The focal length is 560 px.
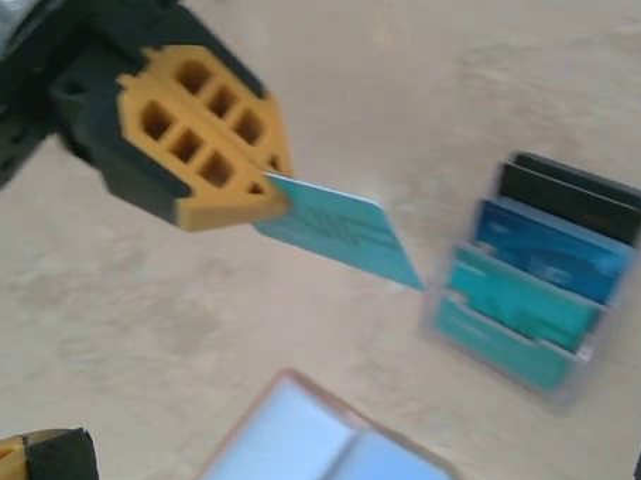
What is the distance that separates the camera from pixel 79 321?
471mm

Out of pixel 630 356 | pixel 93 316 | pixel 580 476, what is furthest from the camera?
pixel 93 316

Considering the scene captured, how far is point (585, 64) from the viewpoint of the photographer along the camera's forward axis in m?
0.489

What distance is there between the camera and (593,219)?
1.021ft

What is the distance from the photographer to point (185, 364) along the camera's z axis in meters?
0.414

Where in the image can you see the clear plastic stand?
[548,285]

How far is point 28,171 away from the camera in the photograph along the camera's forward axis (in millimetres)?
626

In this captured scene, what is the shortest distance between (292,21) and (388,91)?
0.641 feet

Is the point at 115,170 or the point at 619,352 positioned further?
the point at 619,352

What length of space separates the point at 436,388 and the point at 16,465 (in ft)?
0.986

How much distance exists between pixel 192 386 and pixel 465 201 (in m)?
0.248

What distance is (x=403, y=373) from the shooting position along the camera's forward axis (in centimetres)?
36.2

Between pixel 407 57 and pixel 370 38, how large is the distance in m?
0.060

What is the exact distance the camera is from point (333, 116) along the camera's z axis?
54.0cm

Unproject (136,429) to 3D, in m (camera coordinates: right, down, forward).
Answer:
(-0.128, 0.133, 0.393)

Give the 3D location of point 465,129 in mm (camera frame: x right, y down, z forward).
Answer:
(127, -97, 481)

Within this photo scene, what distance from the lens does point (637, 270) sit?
358 mm

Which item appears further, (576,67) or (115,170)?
(576,67)
